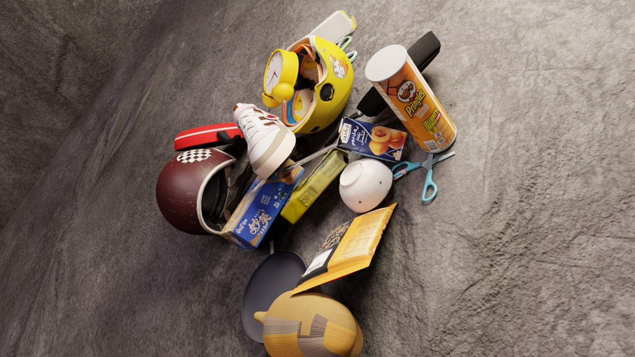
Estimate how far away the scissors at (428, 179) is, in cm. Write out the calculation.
Opposite edges: (393, 180), (455, 152)
True size parallel to the image plane ≈ 12.8 cm
Apparent size = sqrt((455 - 393)^2 + (180 - 152)^2) = 68 px
Focal length ≈ 460 px
Depth = focal length * true size / apparent size = 460 * 12.8 / 68 = 86.6 cm
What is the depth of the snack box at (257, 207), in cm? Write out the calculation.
Opposite edges: (300, 166), (246, 249)
True size parallel to the image plane ≈ 22.2 cm
Apparent size = sqrt((300 - 246)^2 + (249 - 166)^2) = 99 px
Depth = focal length * true size / apparent size = 460 * 22.2 / 99 = 103.2 cm
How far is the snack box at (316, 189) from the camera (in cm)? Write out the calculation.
Opposite edges: (344, 150), (284, 218)
True size parallel to the image plane ≈ 19.4 cm
Apparent size = sqrt((344 - 284)^2 + (218 - 150)^2) = 91 px
Depth = focal length * true size / apparent size = 460 * 19.4 / 91 = 98.1 cm
